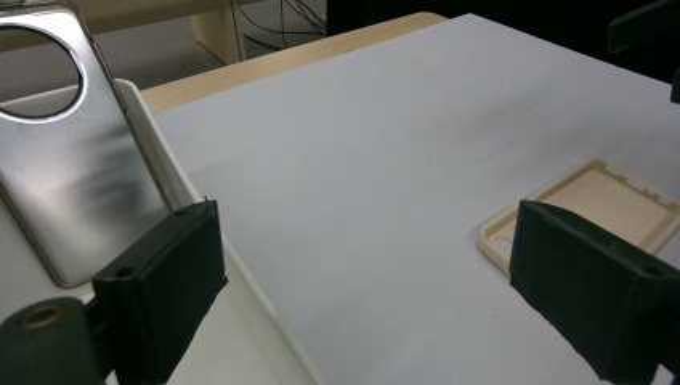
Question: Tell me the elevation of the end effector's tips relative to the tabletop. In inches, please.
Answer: 4.9 inches

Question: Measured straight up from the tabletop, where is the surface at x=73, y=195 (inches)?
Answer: 1.9 inches

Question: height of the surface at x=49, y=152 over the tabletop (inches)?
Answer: 2.8 inches

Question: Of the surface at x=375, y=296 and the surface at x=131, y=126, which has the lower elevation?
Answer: the surface at x=375, y=296

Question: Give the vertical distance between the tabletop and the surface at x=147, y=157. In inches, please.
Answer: 2.1 inches

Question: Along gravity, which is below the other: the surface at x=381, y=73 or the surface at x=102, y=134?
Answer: the surface at x=381, y=73

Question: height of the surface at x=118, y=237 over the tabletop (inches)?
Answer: 0.7 inches

